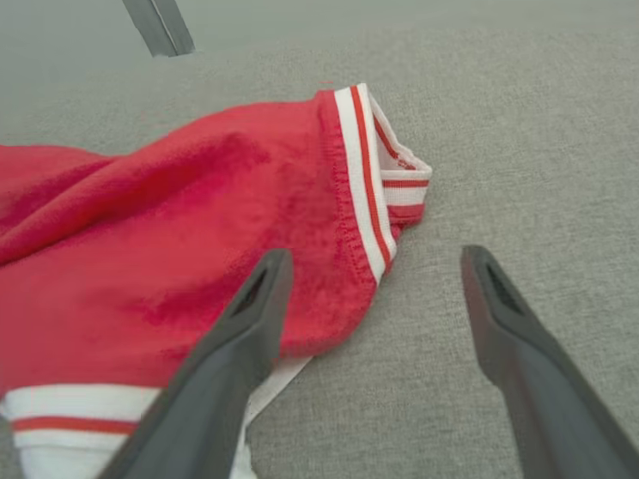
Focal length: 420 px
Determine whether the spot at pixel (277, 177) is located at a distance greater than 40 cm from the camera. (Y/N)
N.
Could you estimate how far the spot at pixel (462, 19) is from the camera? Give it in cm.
~34.3 cm.
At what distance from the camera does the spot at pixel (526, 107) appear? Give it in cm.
~24.6 cm.
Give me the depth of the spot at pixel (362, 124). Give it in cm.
~17.9 cm.
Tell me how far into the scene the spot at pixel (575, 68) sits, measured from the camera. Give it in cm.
~26.5 cm.
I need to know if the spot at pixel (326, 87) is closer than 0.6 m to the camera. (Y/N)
Y.
